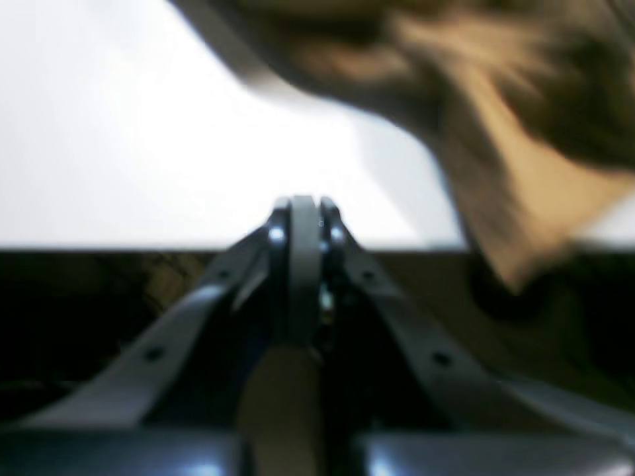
point <355, 116> z distance from camera	16.9 centimeters
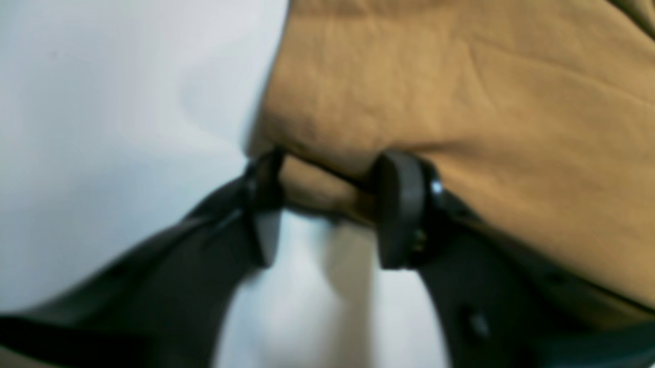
point <89, 244> z distance from camera	10.3 centimeters
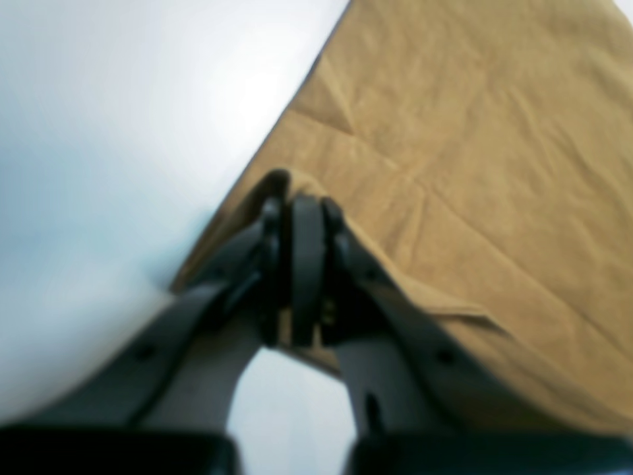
point <9, 127> z distance from camera	12.2 centimeters
